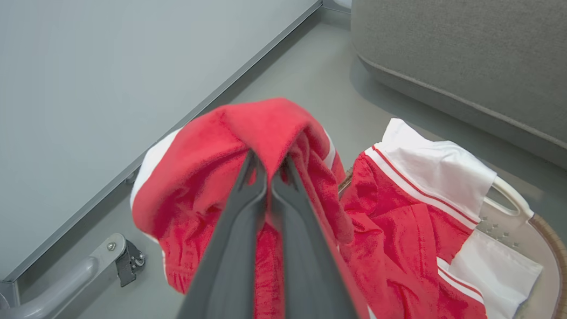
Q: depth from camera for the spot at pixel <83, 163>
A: 17.8 inches from the camera.
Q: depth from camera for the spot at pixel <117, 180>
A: 20.7 inches from the camera.
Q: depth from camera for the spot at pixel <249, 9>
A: 21.1 inches from the camera.
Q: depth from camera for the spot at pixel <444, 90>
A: 16.3 inches from the camera.
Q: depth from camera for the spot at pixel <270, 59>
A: 28.1 inches from the camera.
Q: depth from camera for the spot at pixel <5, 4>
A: 10.4 inches from the camera.
